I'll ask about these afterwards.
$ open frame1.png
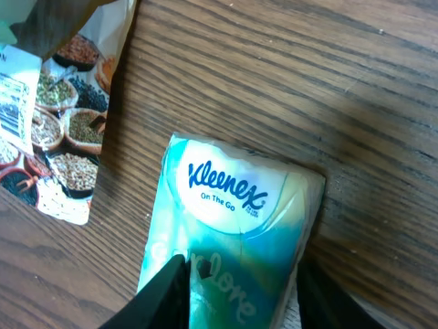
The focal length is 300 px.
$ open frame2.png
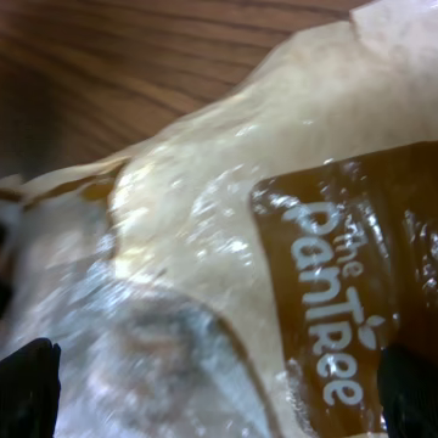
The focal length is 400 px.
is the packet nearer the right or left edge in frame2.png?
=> Right
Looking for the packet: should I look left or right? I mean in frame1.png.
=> Left
